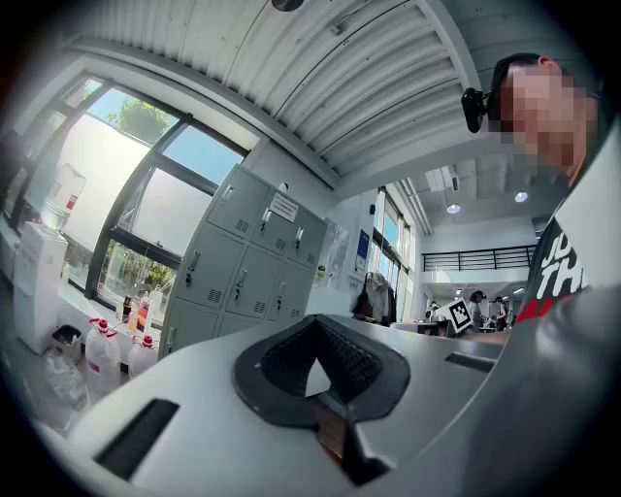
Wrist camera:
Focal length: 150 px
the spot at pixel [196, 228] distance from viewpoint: 2 ft
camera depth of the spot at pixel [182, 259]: 2 ft
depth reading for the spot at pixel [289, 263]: 4 ft
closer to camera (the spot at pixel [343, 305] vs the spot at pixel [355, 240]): The spot at pixel [343, 305]
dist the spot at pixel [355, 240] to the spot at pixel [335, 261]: 4 ft
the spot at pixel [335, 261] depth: 5 ft
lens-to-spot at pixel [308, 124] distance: 5 ft
